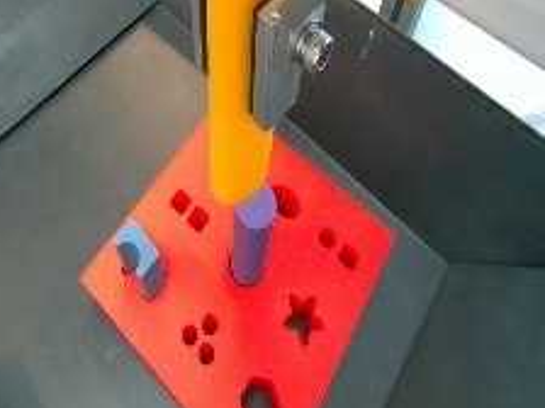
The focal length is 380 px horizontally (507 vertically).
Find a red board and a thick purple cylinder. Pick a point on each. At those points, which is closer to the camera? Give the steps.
Red board: at (210, 338), depth ≈ 35.1 cm
Thick purple cylinder: at (256, 217), depth ≈ 29.4 cm
Compare the depths: 29.4 < 35.1
Closer: thick purple cylinder
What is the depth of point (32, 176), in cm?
47.7
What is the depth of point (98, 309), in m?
0.410
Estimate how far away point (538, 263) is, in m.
0.368
